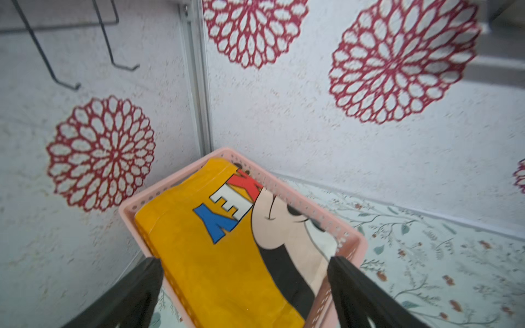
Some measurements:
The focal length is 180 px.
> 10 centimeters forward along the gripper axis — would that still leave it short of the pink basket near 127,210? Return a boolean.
true
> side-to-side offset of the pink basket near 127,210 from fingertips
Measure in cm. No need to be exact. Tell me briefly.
I'd say 21 centimeters to the left.
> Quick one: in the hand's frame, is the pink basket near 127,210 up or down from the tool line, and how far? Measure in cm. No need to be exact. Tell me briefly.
It's 12 centimeters down in the gripper's frame.
